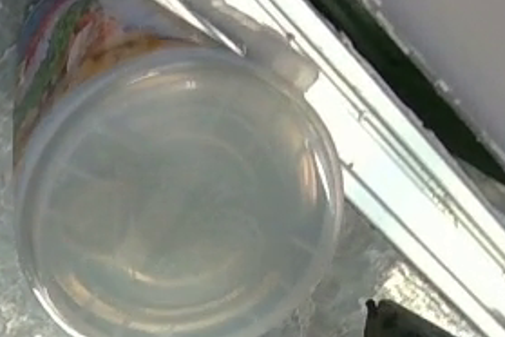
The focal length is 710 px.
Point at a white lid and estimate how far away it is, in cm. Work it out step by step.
Pixel: (180, 183)
Edge pixels: (17, 205), (341, 205)
Size in the image = 341 - 17 = 324 px
Actual size ≈ 6.4 cm
Depth = focal length × actual size / size in the image = 710 × 6.4 / 324 = 14.0 cm
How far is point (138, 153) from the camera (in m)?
0.131
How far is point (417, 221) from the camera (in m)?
0.371
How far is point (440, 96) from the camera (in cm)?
35.6
